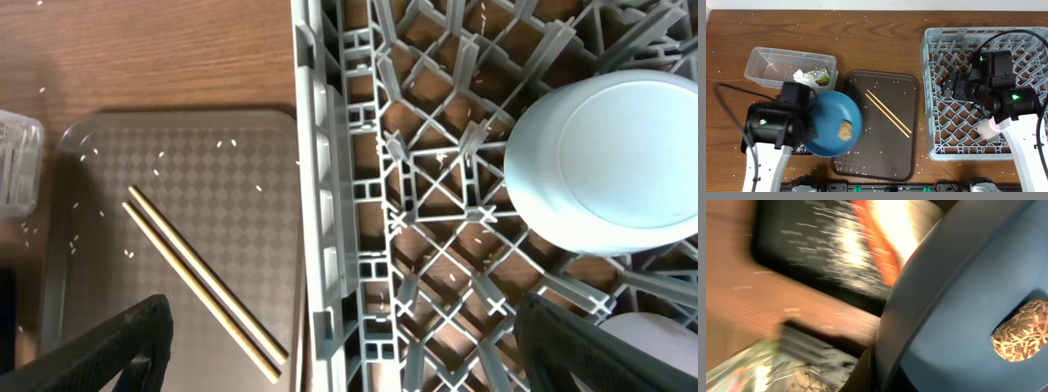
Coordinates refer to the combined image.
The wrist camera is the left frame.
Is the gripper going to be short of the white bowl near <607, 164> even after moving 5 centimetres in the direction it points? yes
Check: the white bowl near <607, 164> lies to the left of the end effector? no
